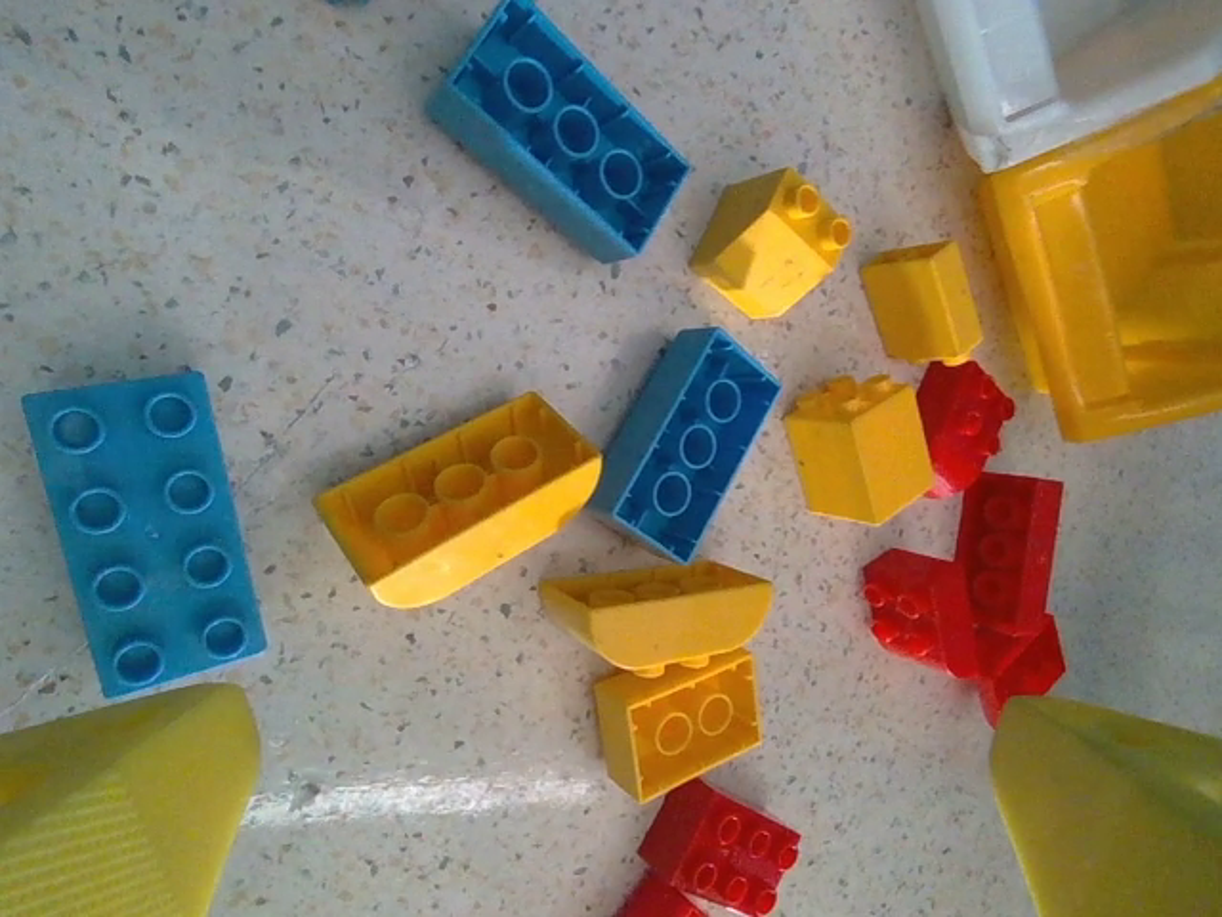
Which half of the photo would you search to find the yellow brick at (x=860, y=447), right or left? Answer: right
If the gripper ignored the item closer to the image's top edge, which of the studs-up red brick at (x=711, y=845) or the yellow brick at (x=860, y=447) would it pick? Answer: the studs-up red brick
